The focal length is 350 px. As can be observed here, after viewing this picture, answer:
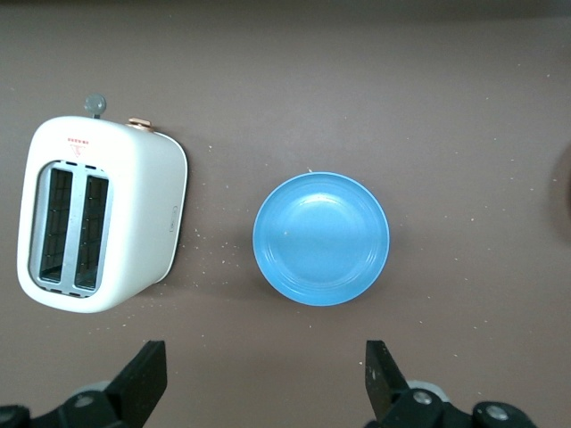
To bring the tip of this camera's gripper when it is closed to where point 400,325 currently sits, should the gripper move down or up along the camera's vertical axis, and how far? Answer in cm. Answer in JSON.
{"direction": "down", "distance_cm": 10.5}

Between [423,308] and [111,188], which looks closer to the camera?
[111,188]

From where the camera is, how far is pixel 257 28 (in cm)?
49.7

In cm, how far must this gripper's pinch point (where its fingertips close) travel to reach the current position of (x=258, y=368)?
43.0

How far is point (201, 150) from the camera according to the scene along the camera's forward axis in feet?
1.706

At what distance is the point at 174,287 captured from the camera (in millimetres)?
546

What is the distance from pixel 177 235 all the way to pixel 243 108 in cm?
21.8

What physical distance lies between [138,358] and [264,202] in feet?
1.220

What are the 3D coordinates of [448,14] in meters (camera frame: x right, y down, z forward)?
(0.224, -0.286, 0.480)

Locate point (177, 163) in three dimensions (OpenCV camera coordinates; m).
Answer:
(-0.154, -0.076, 0.481)

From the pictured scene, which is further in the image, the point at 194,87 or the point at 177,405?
the point at 177,405

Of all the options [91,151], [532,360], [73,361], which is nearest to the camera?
[91,151]

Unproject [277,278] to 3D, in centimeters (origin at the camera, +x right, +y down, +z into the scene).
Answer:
(-1.6, 9.1, 51.8)

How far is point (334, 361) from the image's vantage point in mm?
545

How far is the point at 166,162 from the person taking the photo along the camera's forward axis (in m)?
0.440

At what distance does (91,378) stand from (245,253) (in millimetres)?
341

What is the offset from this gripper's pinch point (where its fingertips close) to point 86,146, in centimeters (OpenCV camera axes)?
(-20.5, -13.8, 20.1)

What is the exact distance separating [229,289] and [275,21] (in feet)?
1.325

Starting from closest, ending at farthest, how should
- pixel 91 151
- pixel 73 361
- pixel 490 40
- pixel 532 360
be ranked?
pixel 91 151
pixel 490 40
pixel 532 360
pixel 73 361

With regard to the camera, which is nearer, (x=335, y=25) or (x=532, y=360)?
(x=335, y=25)

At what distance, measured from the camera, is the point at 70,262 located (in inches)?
15.12

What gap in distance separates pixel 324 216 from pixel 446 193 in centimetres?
18.3

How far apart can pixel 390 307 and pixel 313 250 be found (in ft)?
0.489

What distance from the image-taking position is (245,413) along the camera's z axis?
56.3 cm

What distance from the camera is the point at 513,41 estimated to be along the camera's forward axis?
479mm

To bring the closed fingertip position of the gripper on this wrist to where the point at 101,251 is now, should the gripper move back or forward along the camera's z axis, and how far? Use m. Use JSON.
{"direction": "forward", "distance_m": 0.211}

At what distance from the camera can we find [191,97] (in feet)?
1.681
